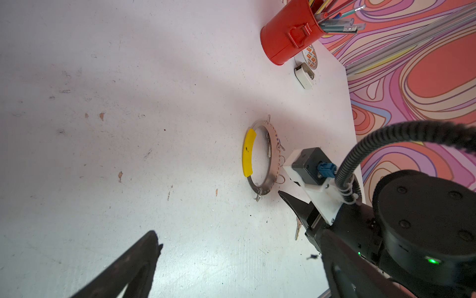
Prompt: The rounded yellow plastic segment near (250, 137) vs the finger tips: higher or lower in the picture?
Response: higher

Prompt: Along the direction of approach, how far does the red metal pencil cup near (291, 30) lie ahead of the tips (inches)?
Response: approximately 12.9in

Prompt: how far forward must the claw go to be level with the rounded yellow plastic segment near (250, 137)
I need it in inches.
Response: approximately 8.7in

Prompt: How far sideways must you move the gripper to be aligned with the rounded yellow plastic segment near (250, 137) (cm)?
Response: right by 2.3cm

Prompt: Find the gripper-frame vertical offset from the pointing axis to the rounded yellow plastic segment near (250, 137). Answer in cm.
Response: down by 3.6cm

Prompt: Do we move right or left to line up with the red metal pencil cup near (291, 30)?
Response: right

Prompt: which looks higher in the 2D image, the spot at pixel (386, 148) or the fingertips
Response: the spot at pixel (386, 148)

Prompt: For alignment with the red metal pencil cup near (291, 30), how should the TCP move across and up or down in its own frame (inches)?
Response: right by 4.3in and up by 5.2in

